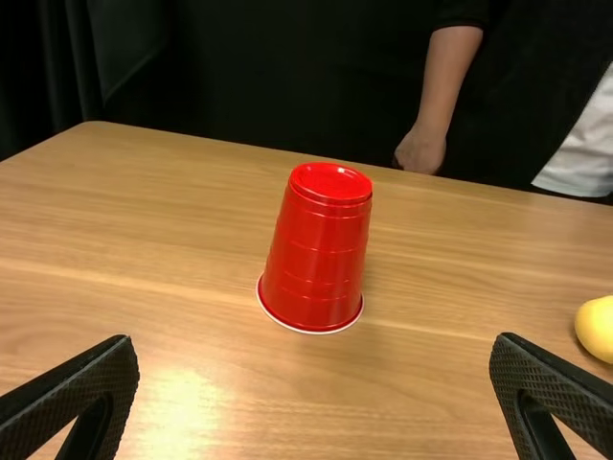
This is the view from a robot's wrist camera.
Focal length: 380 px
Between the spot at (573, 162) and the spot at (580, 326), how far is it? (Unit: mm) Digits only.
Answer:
435
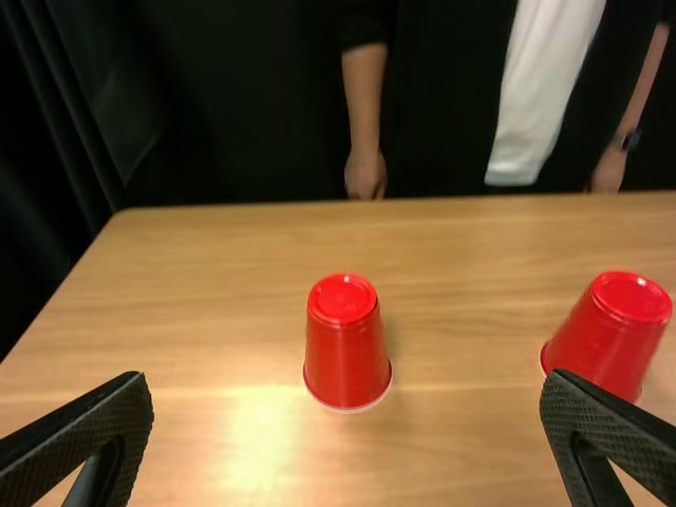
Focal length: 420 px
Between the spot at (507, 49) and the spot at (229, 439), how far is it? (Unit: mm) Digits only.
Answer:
627
